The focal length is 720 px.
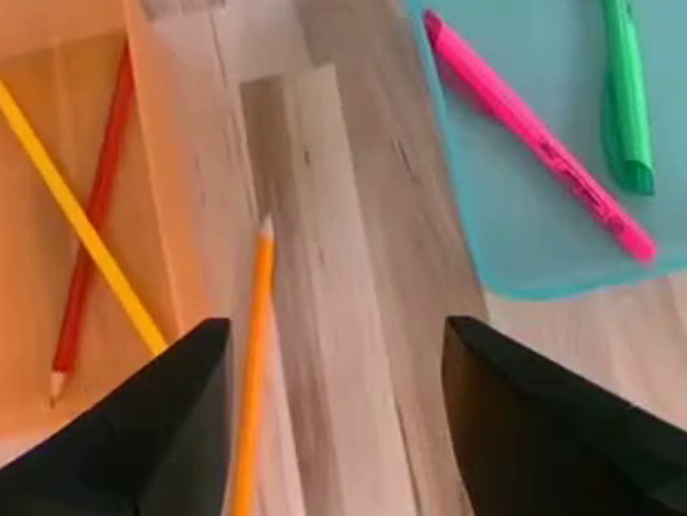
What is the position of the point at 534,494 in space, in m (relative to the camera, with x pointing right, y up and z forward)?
(0.020, -0.025, 0.079)

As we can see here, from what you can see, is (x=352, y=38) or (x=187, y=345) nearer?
(x=187, y=345)

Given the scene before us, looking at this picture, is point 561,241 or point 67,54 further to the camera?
point 67,54

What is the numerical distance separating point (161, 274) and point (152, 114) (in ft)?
0.254

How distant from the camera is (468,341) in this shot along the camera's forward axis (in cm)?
9.9

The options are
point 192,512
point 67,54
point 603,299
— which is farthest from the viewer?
point 67,54

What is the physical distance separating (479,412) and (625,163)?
0.241 metres

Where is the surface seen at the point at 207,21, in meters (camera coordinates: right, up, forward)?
(-0.065, 0.112, 0.333)

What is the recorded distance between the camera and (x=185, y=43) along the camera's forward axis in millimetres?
332

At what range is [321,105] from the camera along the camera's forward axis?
0.325 metres

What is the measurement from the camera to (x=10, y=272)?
32.2 cm

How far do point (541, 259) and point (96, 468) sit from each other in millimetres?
269

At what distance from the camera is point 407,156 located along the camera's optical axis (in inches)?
12.62

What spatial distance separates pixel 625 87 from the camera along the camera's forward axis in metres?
0.306

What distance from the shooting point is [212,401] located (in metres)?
0.083

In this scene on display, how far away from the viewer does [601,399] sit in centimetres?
8.1

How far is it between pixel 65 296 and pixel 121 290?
1.20 inches
